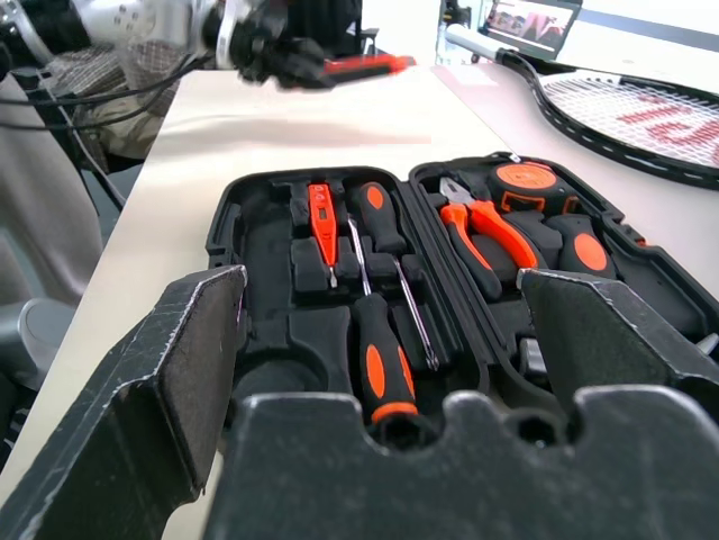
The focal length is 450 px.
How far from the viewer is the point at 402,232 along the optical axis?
319 millimetres

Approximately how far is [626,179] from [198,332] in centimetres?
49.5

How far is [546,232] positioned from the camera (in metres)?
0.314

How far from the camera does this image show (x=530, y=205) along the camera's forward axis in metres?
0.343

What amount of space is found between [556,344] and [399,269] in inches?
8.06

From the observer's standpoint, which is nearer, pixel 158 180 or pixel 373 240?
pixel 373 240

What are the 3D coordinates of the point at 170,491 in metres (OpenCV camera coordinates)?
(-0.027, 0.033, 0.065)

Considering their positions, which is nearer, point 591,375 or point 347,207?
point 591,375

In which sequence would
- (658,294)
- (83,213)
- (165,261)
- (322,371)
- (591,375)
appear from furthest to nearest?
(83,213)
(165,261)
(658,294)
(322,371)
(591,375)

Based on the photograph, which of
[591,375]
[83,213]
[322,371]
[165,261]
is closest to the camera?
[591,375]

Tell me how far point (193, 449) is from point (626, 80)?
2.454 ft

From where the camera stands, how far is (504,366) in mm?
220

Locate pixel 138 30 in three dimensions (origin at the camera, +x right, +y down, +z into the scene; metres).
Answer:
(-0.187, -0.205, 0.381)

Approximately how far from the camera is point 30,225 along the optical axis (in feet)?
2.909

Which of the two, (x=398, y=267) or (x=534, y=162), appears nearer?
(x=398, y=267)

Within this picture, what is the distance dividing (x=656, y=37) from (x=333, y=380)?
96.1 centimetres

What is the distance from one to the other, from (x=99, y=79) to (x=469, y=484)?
1.546 m

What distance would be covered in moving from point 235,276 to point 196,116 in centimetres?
52.7

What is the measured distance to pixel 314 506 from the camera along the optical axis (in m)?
0.042

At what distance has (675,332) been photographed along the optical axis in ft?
0.208

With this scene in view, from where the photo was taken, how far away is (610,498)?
42 mm

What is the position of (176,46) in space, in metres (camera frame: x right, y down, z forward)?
(-0.163, -0.204, 0.405)

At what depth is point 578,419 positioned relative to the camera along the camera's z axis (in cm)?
5.2
